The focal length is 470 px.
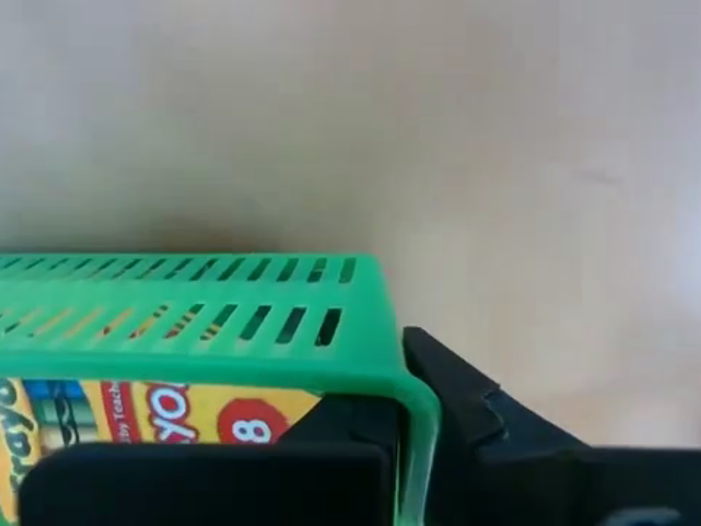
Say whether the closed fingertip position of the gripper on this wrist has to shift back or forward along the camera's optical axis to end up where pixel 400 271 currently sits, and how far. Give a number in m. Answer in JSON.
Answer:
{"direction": "forward", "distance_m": 0.037}

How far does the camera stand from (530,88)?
117mm

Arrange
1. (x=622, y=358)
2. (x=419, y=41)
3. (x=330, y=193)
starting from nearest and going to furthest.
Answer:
1. (x=419, y=41)
2. (x=330, y=193)
3. (x=622, y=358)

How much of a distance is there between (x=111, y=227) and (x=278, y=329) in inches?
2.90

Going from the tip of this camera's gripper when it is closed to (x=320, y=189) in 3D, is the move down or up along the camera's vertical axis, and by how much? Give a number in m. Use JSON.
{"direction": "up", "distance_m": 0.040}

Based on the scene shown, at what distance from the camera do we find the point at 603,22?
11.0cm

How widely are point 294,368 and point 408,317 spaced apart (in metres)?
0.087

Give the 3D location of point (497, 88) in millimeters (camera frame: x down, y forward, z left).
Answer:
(-43, 117, -36)

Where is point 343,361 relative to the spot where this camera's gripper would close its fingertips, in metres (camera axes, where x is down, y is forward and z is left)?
(-0.004, -0.033, 0.012)

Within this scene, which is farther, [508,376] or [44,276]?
[508,376]

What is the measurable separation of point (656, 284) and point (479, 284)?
0.060 metres

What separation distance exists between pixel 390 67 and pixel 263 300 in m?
0.063

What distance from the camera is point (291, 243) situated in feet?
0.455

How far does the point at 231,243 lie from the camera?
0.452 feet

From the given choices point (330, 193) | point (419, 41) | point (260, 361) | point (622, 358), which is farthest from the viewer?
point (622, 358)

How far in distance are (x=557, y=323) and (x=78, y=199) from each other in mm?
154

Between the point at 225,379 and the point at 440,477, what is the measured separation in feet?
0.120

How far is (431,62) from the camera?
113 millimetres

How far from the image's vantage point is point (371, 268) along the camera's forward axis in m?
0.123

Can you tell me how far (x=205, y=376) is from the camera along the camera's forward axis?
0.247ft

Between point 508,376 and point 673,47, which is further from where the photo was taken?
point 508,376

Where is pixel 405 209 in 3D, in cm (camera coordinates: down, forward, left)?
(-1.5, 13.4, -1.5)

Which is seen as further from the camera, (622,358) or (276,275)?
(622,358)

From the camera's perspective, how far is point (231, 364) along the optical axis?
0.247ft

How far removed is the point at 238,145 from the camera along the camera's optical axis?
122 mm

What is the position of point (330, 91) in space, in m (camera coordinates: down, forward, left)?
(-0.042, 0.115, 0.005)

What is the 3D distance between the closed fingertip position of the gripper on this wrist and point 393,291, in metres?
0.043
